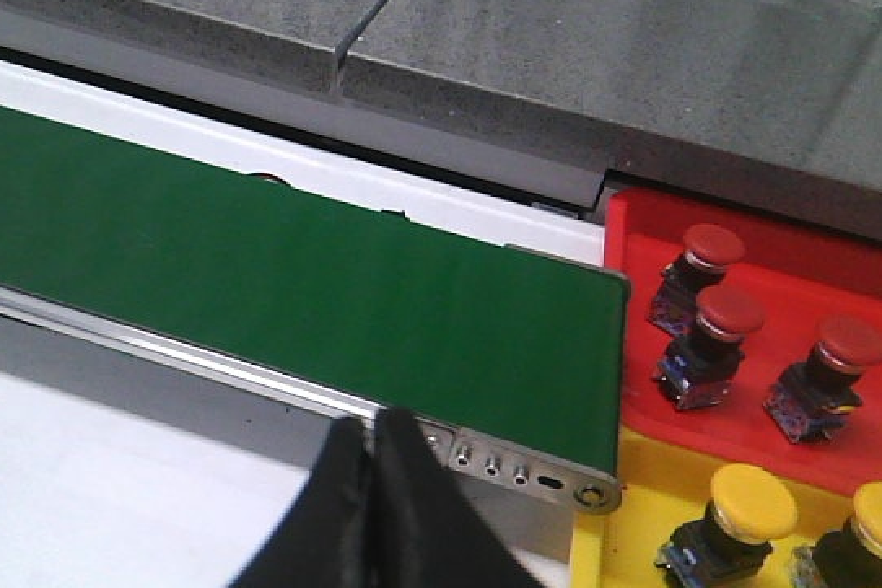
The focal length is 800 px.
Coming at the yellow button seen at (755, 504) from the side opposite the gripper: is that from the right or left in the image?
right

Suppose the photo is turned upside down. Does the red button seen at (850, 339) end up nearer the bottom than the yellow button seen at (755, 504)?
yes

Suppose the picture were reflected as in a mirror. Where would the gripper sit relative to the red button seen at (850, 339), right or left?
right

